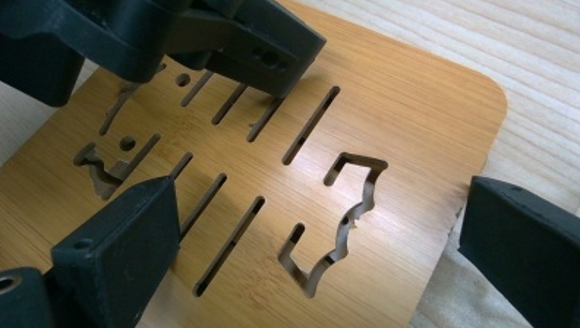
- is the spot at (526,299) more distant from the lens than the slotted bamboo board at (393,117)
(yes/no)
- no
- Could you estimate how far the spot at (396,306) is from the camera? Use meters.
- It's about 0.078 m away.
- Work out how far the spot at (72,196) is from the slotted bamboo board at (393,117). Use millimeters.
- Somewhere around 104 mm.
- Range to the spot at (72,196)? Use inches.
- Roughly 4.0 in from the viewpoint.
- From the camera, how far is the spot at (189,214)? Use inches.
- 3.7 in, roughly.
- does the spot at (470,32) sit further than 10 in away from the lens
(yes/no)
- no
